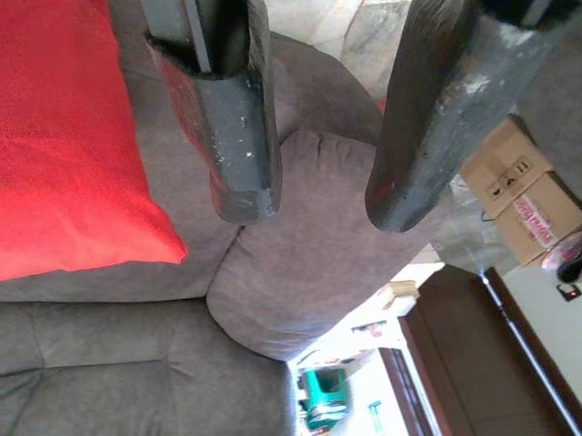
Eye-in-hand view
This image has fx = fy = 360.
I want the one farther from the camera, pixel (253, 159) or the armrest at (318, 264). The armrest at (318, 264) is the more distant one.
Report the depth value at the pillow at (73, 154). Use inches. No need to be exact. 11in or so.
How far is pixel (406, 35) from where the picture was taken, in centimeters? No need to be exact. 8cm or so.
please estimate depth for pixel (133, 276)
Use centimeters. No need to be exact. Estimated at 67cm.
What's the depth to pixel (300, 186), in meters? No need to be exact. 0.48m.
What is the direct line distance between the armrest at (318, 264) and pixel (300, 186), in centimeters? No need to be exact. ~14cm
